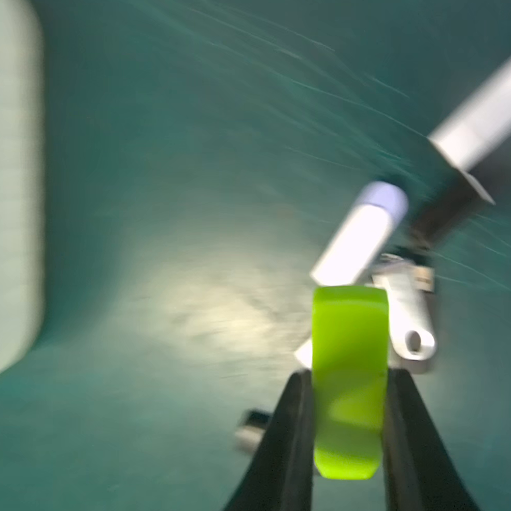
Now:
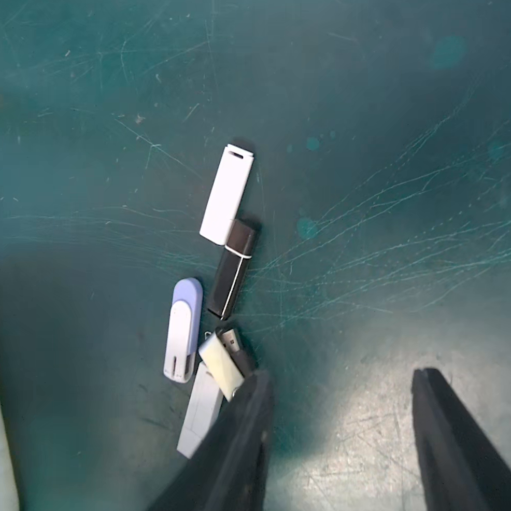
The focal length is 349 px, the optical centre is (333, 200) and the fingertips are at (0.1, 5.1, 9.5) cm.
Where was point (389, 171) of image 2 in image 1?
out of view
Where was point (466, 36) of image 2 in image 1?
out of view
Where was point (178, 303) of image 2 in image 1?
[369, 208]
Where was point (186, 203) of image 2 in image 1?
[417, 91]
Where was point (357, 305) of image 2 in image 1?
out of view
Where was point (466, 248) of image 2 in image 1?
out of view
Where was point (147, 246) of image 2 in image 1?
[336, 113]
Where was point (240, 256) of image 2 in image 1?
[480, 194]
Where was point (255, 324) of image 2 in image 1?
[450, 271]
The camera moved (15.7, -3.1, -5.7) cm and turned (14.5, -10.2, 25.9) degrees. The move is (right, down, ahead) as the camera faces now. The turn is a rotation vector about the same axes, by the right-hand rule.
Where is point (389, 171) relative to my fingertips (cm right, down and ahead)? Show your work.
In image 1: out of view, so can't triangulate
Depth by eye ≈ 19.3 cm
Right of the camera = (x − centre x) × depth ÷ focal length = (389 − 333) × 19.3 ÷ 349 = 3.1 cm
Down from the camera = (y − centre y) × depth ÷ focal length = (171 − 200) × 19.3 ÷ 349 = -1.6 cm
From the fingertips = (right, down, depth) − fingertips = (3.1, -1.6, 19.3) − (0.1, 5.1, 9.5) = (3.0, -6.7, 9.8) cm
Would closing now pinch that exact spot? no
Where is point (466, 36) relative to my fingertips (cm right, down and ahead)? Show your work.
In image 1: out of view, so can't triangulate
Depth by eye ≈ 18.4 cm
Right of the camera ≈ 7.0 cm
Down from the camera ≈ -8.0 cm
From the fingertips = (right, down, depth) − fingertips = (7.0, -8.0, 18.4) − (0.1, 5.1, 9.5) = (6.9, -13.1, 8.9) cm
Would closing now pinch that exact spot? no
